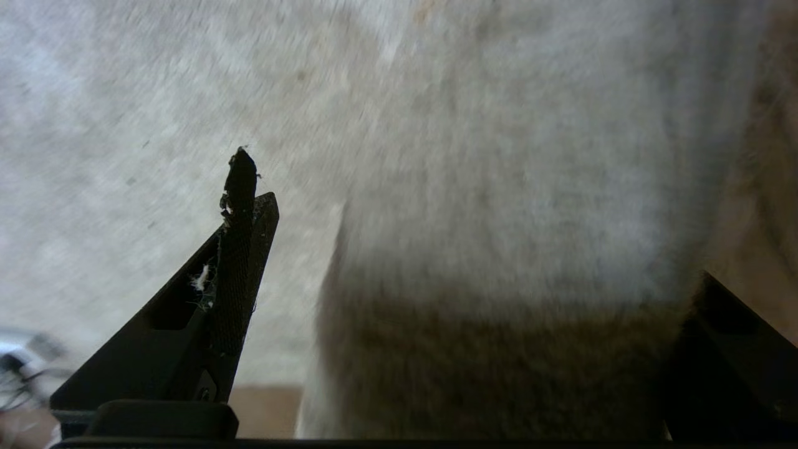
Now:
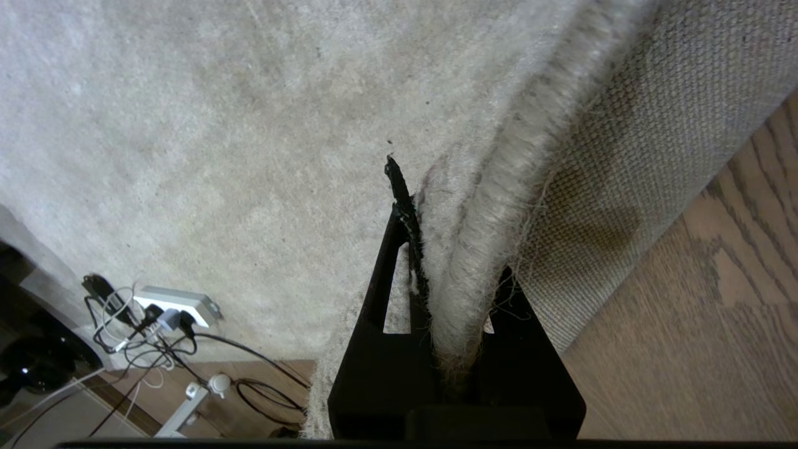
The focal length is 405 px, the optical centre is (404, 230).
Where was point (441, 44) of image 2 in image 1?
[135, 84]
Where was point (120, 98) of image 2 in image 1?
out of view
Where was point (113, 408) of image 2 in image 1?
out of view
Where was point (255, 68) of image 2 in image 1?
out of view
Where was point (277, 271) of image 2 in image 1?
[93, 306]
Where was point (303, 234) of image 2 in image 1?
[100, 269]
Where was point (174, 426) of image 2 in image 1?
out of view
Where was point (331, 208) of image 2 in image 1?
[113, 243]
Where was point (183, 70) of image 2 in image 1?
out of view
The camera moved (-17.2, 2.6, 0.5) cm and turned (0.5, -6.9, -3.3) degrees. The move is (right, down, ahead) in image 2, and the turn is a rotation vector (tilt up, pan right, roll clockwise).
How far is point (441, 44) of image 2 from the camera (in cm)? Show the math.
Match in image 1: (135, 84)
Lens distortion: small
Without the rotation = (135, 84) rotated by (-0.5, 6.9, 3.3) degrees = (209, 85)
Shift in x = 209 − 441 = -232 px
Pixels from centre = 209 − 404 = -195 px
Depth = (focal length × move right − pixels from centre × move ahead) ÷ shift = (405 × (-17.2) − (-195) × 0.5) ÷ (-232) = (-6966 − (-97.5)) ÷ (-232) = -6868.5 ÷ (-232) = 29.6 cm
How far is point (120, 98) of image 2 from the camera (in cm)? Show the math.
Match in image 1: out of view, so can't triangulate
Depth ≈ 47.4 cm
